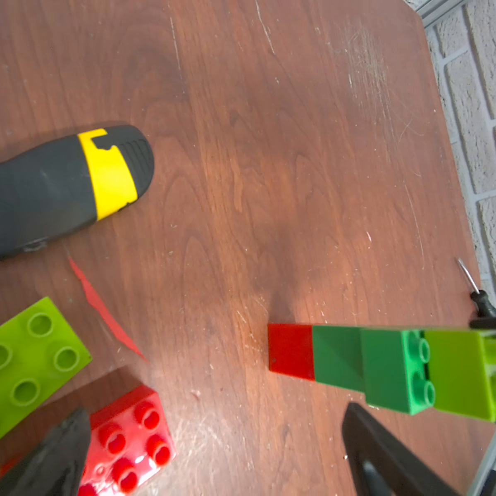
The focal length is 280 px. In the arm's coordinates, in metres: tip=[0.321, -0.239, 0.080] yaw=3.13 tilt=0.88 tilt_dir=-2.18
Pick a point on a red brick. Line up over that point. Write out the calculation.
Red brick: pixel (128, 434)
Spot straight below the gripper: (149, 381)
Error right in the image ≈ -0.015 m
Error up in the image ≈ -0.017 m
Image right, in the arm's axes = (cos(yaw), sin(yaw)) = (cos(3.13), sin(3.13)) = (-1.000, 0.012)
Image up, in the arm's axes = (-sin(yaw), cos(yaw)) = (-0.012, -1.000)
Move = error right × image right + error up × image up = -0.015 × (-1.000, 0.012) + (-0.017) × (-0.012, -1.000) = (0.015, 0.017) m
Target = tip + move = (0.321, -0.239) + (0.015, 0.017) = (0.336, -0.222) m
Length of the move = √(0.015² + 0.017²) = 0.023 m
Lined up to begin with (within 0.02 m)? 0.023 ≥ 0.02, so no
